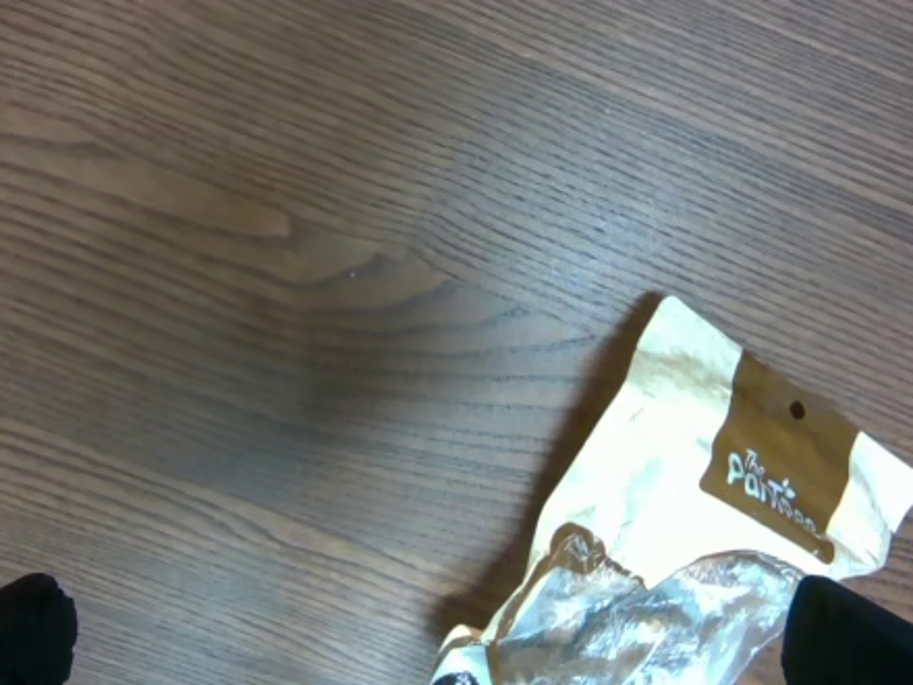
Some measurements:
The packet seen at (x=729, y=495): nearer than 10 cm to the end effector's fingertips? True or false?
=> false
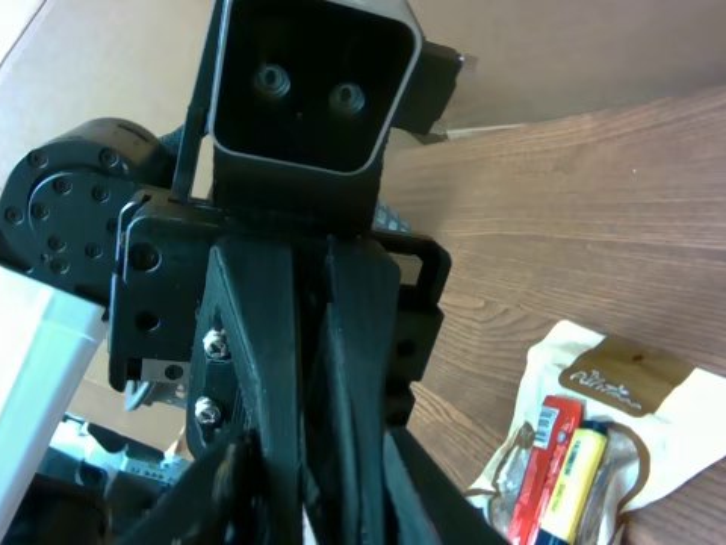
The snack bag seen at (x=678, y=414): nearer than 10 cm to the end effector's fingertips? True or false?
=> false
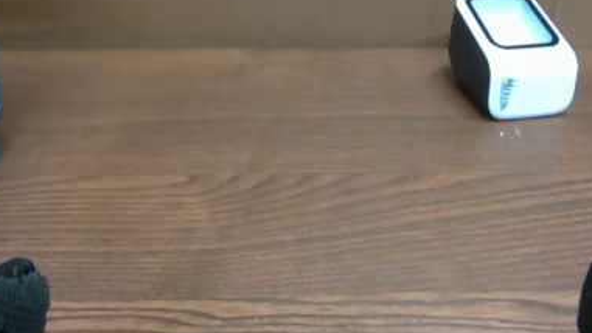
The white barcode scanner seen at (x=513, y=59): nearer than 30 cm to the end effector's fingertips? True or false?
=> false
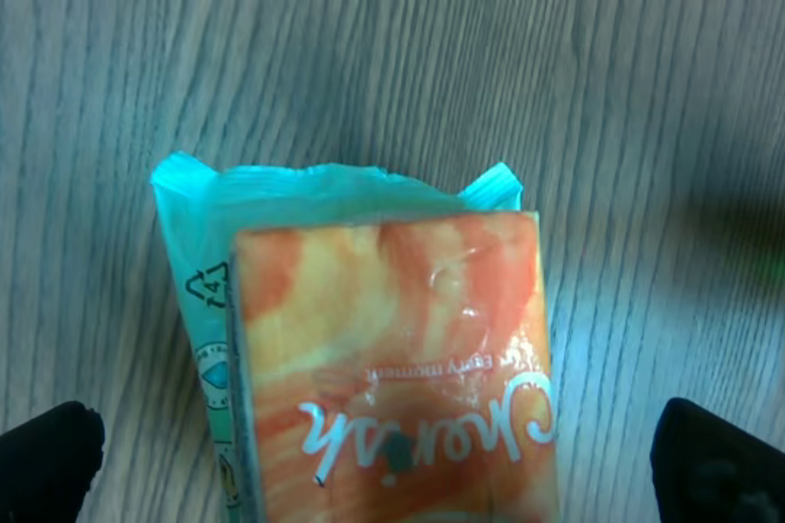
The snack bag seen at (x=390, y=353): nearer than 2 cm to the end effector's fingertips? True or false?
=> false
